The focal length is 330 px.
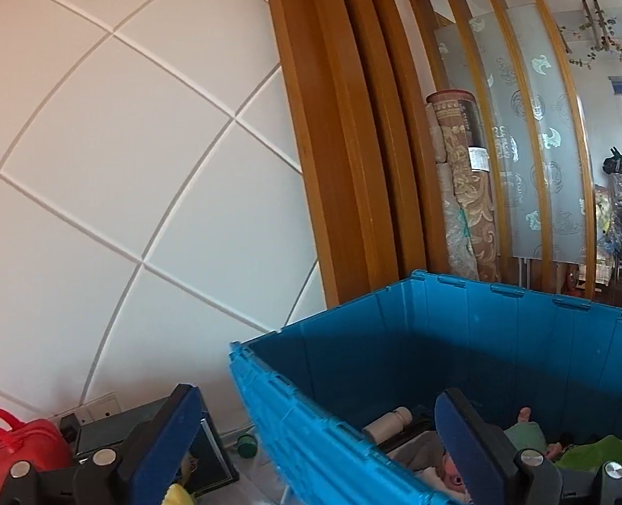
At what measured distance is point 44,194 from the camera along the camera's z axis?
1.689ft

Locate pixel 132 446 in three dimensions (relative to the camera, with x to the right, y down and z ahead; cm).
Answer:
(-5.0, 5.1, 6.8)

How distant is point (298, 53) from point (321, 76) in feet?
0.29

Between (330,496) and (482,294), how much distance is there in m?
0.40

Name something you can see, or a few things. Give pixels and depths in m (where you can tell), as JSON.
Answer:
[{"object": "dark box", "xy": [210, 451], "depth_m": 0.486}, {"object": "red handbag", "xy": [6, 451]}, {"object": "big blue plastic crate", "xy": [359, 451], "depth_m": 0.207}]

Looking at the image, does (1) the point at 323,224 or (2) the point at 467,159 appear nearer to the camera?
(1) the point at 323,224

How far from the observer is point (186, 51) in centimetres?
67.9

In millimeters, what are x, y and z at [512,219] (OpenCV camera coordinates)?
(901, -176, 1279)

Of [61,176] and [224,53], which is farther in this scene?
[224,53]

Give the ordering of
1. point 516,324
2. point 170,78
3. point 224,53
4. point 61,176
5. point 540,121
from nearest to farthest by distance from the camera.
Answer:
point 516,324 → point 61,176 → point 170,78 → point 224,53 → point 540,121

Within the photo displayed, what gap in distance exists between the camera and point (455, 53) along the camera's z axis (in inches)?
49.33

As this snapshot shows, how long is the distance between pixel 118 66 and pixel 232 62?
298 mm

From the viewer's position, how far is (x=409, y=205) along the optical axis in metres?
0.94

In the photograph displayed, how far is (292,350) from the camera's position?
0.50 metres

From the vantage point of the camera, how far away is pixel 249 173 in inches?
31.59

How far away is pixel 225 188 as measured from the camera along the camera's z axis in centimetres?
76.7

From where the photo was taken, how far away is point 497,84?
1156 millimetres

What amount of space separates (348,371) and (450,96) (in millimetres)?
1065
